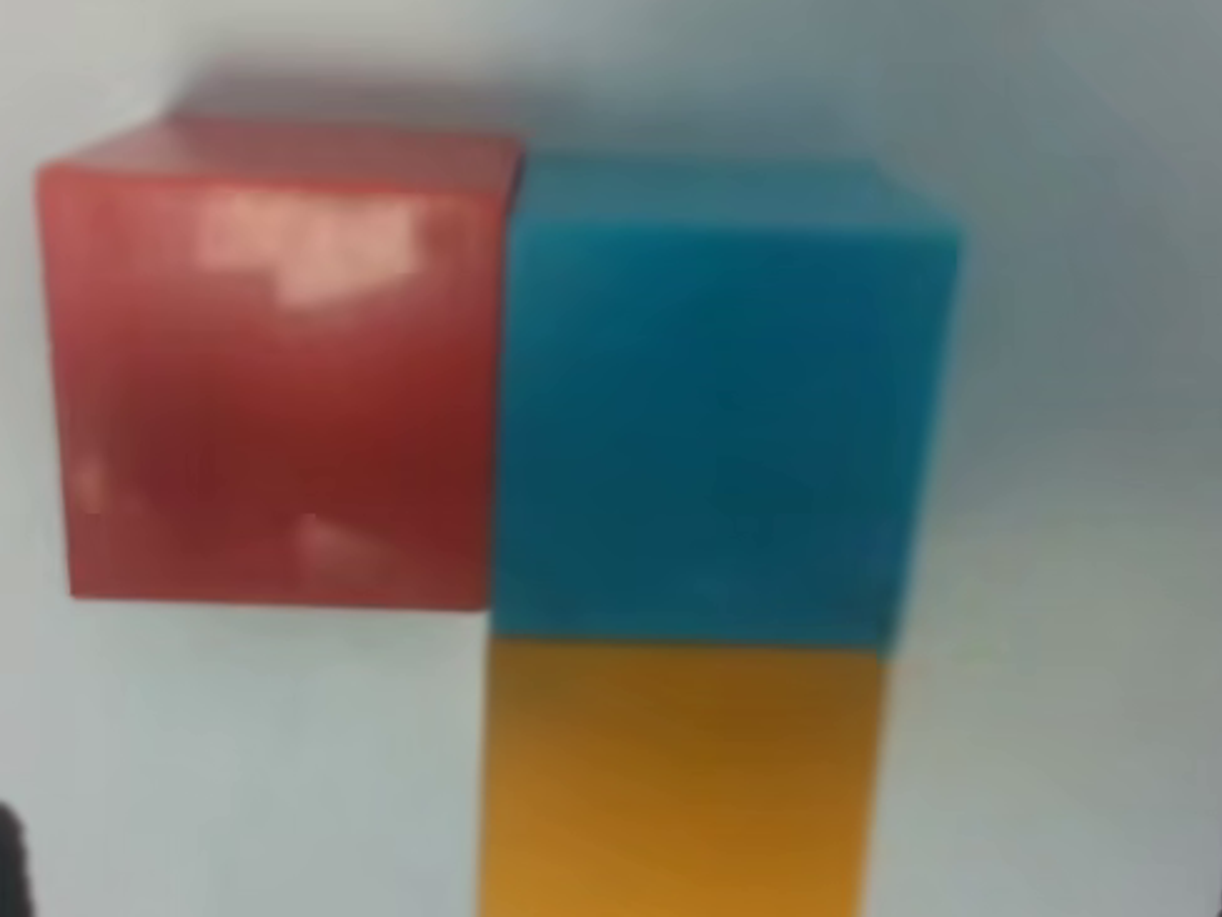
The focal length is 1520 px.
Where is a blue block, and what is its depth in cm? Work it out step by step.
Pixel: (724, 329)
Endpoints: (501, 393), (933, 412)
Size in the image = sqrt((933 - 501)**2 + (412 - 393)**2) = 432 px
Physical size ~ 3.7 cm
Distance from the camera = focal length * physical size / size in the image = 1520 * 3.7 / 432 = 13.0 cm
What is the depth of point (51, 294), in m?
0.13
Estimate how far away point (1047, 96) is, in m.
0.17
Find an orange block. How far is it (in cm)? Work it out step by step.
Pixel: (682, 792)
Endpoints: (485, 810), (868, 825)
Size in the image = sqrt((868 - 485)**2 + (825 - 810)**2) = 383 px
Physical size ~ 3.7 cm
Distance from the camera = focal length * physical size / size in the image = 1520 * 3.7 / 383 = 14.7 cm
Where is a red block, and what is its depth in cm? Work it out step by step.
Pixel: (274, 291)
Endpoints: (54, 354), (494, 371)
Size in the image = sqrt((494 - 54)**2 + (371 - 354)**2) = 440 px
Physical size ~ 3.8 cm
Distance from the camera = focal length * physical size / size in the image = 1520 * 3.8 / 440 = 13.1 cm
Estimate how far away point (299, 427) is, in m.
0.13
